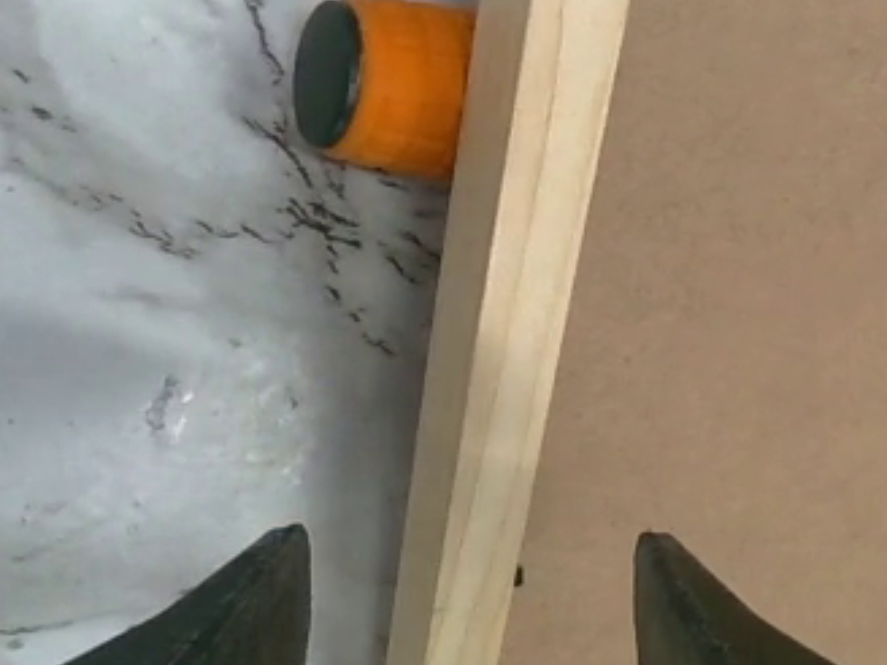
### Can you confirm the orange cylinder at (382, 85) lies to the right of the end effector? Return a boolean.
False

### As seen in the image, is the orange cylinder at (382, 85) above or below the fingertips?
Above

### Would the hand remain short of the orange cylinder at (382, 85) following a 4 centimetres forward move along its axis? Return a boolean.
True

